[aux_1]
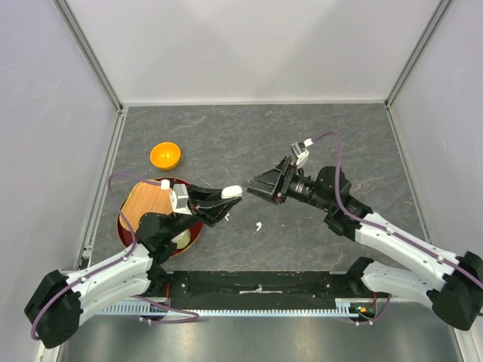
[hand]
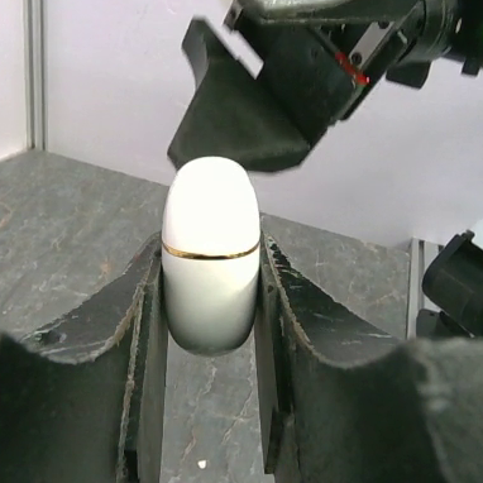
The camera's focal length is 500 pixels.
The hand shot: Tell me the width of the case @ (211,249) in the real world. 2.2 cm
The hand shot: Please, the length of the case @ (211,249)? 4.6 cm
